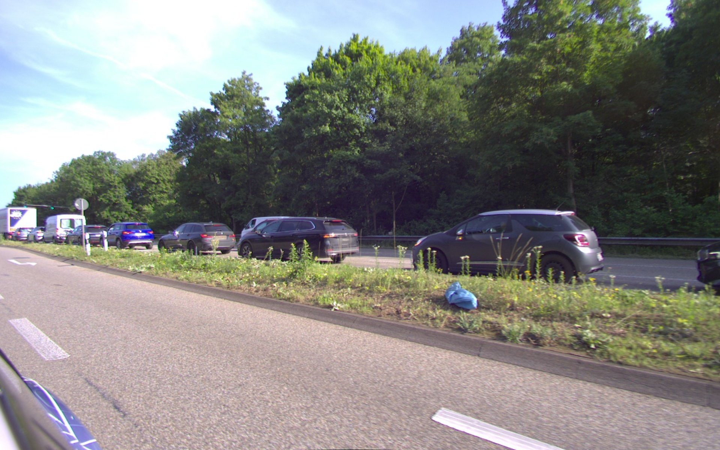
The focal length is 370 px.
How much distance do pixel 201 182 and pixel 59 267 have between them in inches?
983

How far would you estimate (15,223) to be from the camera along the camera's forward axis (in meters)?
44.5

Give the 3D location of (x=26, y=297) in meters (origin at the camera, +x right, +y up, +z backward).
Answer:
(-7.56, -1.64, -8.62)

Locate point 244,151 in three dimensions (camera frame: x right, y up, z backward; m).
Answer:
(-11.21, 7.18, -38.13)

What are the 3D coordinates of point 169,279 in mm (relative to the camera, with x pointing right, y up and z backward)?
(-5094, -1501, -10298)

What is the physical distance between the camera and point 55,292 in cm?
930

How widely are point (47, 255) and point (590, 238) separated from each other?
26665 mm

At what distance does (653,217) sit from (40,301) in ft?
70.3

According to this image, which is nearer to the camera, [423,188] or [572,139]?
[572,139]

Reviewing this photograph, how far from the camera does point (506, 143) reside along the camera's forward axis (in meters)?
20.6

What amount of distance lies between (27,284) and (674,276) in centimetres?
1675

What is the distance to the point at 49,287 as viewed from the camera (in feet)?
32.9

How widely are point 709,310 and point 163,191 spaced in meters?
70.4

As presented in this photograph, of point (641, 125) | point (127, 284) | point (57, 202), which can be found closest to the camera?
point (127, 284)

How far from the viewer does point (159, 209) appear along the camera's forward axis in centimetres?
5535

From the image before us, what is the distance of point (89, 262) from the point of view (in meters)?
16.0

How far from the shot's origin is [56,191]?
77819 mm

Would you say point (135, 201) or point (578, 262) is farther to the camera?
point (135, 201)

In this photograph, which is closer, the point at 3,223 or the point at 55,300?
the point at 55,300

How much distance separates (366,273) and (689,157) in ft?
69.8

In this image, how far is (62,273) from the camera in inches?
532

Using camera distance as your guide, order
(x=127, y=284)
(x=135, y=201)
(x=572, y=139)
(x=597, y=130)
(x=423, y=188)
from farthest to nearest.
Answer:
(x=135, y=201)
(x=423, y=188)
(x=597, y=130)
(x=572, y=139)
(x=127, y=284)

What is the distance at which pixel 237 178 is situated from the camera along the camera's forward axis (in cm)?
3780
